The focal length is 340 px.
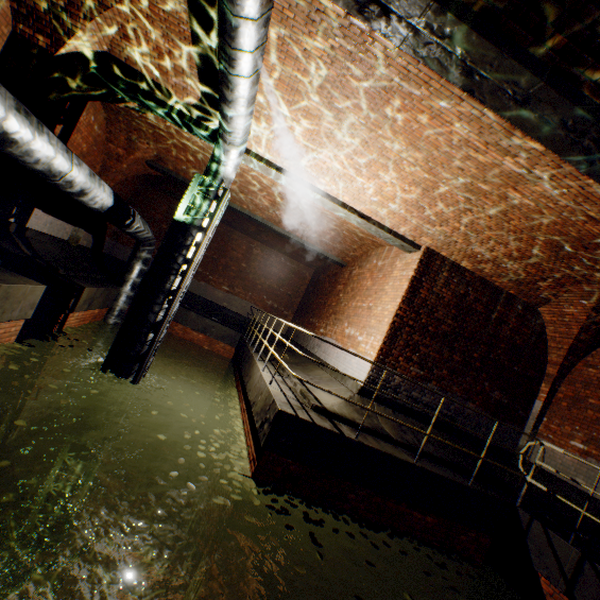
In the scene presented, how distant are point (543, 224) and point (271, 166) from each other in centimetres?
541

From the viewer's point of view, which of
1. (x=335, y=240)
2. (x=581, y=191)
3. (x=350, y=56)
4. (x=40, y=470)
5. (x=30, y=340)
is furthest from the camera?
(x=335, y=240)

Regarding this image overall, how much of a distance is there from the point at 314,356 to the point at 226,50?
30.2 ft

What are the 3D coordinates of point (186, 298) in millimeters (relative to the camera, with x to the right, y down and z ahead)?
(-5551, -37, 16273)

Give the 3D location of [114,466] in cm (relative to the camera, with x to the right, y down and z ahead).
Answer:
(-587, 525, 1033)

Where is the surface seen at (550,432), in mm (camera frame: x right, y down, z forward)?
(6351, 3390, 8841)

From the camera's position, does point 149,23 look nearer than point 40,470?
Yes

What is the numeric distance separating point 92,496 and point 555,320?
13.0 meters

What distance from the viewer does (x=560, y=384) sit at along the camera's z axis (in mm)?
9185

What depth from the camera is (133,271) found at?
438 inches

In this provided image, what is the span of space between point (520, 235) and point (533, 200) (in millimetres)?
1411

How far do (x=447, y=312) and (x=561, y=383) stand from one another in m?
3.70

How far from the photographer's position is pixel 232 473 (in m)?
5.24

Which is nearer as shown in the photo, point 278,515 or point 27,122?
point 27,122

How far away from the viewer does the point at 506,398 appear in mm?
9157

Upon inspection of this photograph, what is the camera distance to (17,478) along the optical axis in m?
7.62

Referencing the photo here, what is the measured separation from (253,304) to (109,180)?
848 cm

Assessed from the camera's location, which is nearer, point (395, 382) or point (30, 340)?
point (30, 340)

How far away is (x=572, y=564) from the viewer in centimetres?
536

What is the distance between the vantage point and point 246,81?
4771 mm

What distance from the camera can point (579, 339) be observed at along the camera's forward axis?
28.5ft

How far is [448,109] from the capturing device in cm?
442

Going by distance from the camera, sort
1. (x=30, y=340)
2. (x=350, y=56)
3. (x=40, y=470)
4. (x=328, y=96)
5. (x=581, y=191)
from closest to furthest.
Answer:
(x=350, y=56)
(x=581, y=191)
(x=328, y=96)
(x=30, y=340)
(x=40, y=470)
